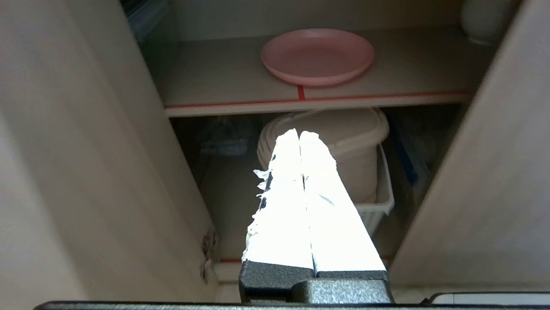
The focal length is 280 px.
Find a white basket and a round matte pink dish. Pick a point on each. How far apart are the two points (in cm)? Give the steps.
White basket: at (371, 211), depth ≈ 55.4 cm
Round matte pink dish: at (314, 57), depth ≈ 51.7 cm
Gap across the image ≈ 31.6 cm
Depth gap = 55.4 - 51.7 = 3.7 cm
Straight-line distance = sqrt(gap across the image^2 + depth gap^2) = sqrt(31.6^2 + 3.7^2) = 31.8 cm
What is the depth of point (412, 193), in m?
0.612
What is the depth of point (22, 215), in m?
0.206
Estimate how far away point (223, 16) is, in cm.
59.9
